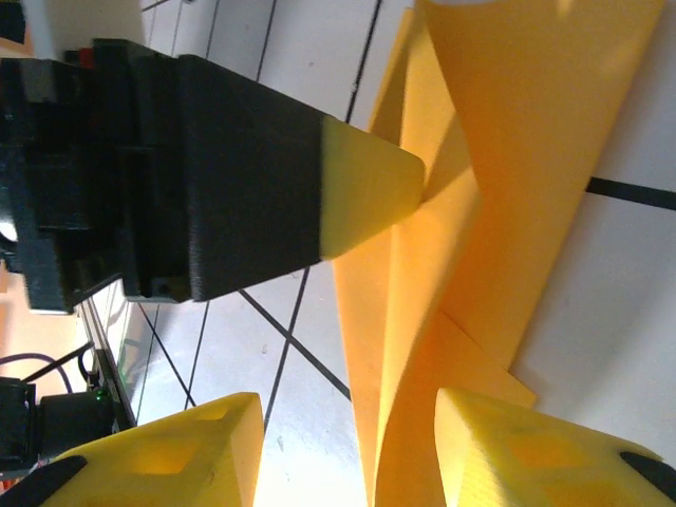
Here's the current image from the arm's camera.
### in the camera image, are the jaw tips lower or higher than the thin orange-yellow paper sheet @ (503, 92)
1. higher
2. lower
2. lower

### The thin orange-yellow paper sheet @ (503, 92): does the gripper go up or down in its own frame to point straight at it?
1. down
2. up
2. up

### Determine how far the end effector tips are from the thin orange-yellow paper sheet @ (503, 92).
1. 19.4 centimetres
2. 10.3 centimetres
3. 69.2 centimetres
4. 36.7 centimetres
2. 10.3 centimetres

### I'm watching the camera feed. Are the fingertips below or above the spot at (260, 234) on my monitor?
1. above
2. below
2. below

